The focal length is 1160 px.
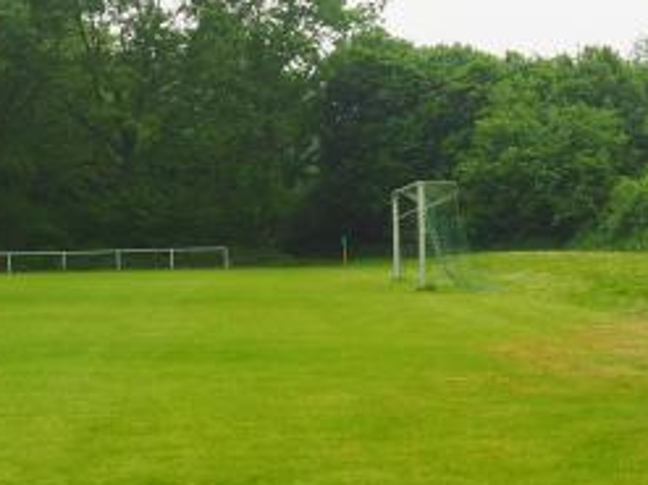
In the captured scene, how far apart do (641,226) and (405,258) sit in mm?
9660

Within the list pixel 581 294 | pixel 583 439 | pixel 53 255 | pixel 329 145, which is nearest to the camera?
pixel 583 439

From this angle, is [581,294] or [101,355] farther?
[581,294]

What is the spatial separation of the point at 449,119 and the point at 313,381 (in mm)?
44521

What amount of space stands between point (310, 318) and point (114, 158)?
3469 cm

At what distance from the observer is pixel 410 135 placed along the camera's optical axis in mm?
55843

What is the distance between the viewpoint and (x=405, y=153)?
55.8 m

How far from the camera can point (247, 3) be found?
181ft

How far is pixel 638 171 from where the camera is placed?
5257 centimetres

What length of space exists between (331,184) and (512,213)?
10.2 meters

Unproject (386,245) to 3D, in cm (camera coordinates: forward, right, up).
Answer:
(5652, 310, -12)

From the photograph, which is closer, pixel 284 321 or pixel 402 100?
pixel 284 321

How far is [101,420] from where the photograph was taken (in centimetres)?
1084

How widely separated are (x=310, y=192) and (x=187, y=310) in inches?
1362

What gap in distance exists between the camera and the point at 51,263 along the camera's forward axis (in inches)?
1967

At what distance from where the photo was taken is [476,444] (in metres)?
9.33

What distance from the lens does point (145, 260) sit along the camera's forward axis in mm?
50833

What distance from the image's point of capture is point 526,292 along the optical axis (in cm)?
2838

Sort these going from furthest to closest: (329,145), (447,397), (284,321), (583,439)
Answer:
1. (329,145)
2. (284,321)
3. (447,397)
4. (583,439)

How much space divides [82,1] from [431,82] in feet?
54.3

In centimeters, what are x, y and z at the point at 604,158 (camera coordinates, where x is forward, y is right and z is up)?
(5057, 1253, 376)

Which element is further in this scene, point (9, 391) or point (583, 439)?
point (9, 391)

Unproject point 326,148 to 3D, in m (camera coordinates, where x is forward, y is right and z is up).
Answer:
(58.02, 0.19, 4.71)
